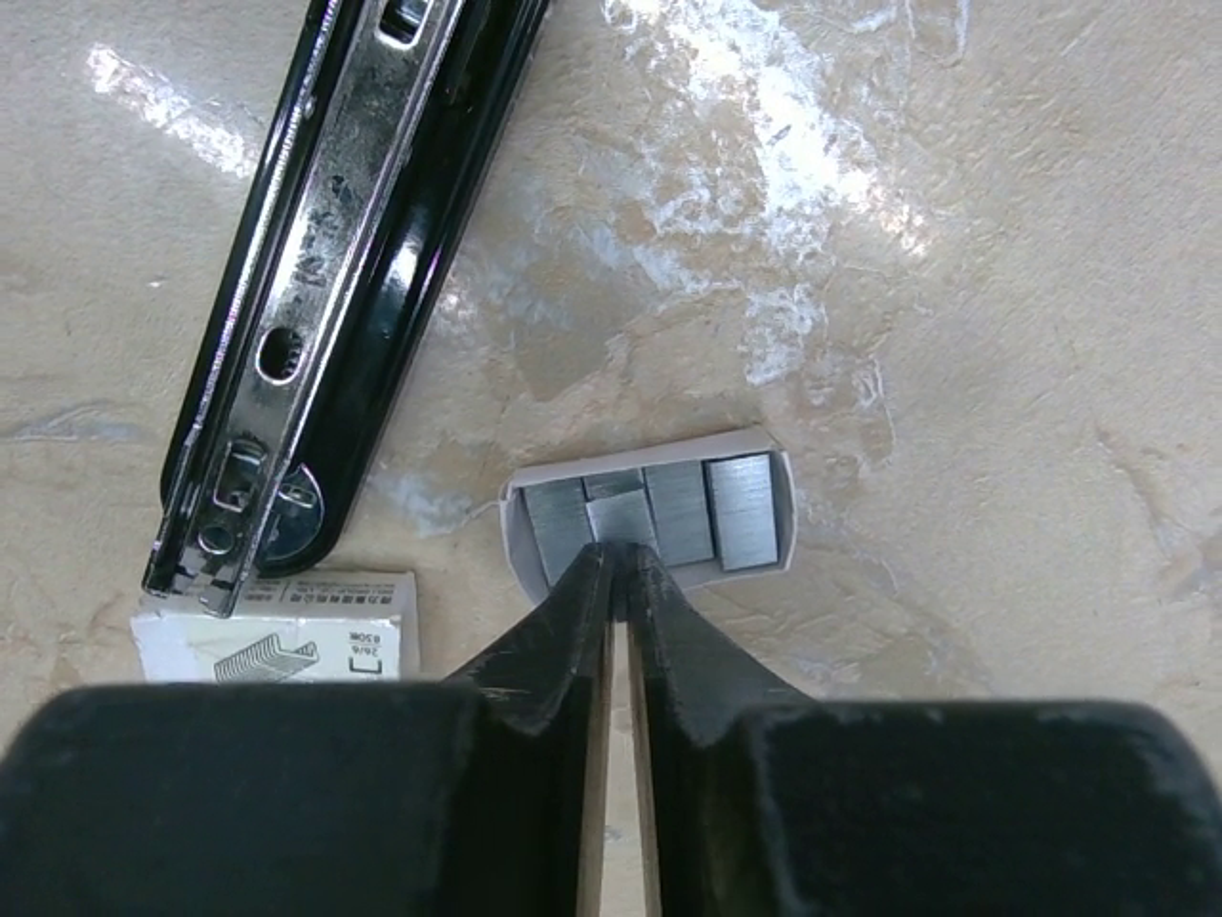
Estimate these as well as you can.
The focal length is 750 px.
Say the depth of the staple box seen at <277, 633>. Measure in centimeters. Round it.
~15 centimeters
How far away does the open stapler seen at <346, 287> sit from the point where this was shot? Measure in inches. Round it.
~5 inches
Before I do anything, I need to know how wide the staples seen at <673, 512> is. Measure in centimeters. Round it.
~1 centimeter
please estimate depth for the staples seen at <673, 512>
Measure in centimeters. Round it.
~16 centimeters
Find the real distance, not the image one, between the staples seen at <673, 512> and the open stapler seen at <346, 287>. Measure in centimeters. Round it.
~8 centimeters
